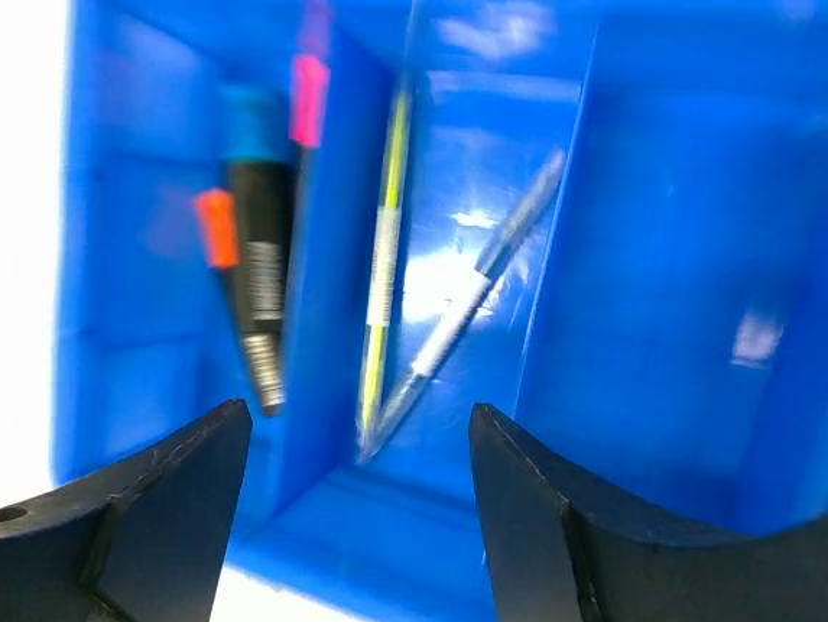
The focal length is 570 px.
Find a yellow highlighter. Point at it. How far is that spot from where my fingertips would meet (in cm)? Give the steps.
Where the fingertips would meet: pixel (355, 416), depth ≈ 14.9 cm
Yellow highlighter: pixel (399, 122), depth ≈ 23.0 cm
Forward = object depth − fingertip depth = 23.0 − 14.9 = 8.1 cm
Right of the fingertips ≈ 1.4 cm
Down from the fingertips ≈ -10.9 cm
Straight-line distance = √(forward² + right² + down²) = √(8.1² + 1.4² + (-10.9)²) = 13.7 cm
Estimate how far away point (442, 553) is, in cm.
21.1
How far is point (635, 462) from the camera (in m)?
0.223
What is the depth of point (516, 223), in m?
0.223
